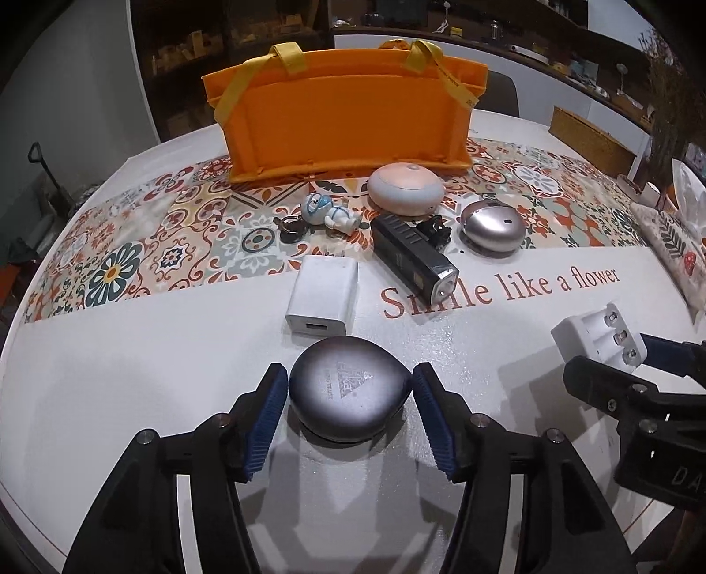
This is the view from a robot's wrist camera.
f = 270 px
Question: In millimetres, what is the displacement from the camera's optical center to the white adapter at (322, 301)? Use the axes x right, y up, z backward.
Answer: (-16, -1, -154)

